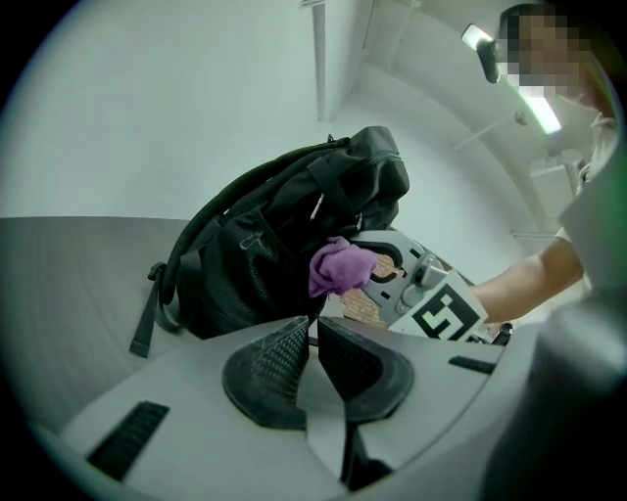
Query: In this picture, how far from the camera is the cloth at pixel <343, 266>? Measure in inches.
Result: 7.0 inches
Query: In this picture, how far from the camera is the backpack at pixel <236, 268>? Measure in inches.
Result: 6.9 inches
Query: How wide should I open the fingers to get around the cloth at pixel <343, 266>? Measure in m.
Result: 0.084 meters
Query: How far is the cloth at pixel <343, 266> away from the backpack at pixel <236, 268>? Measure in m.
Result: 0.135 meters
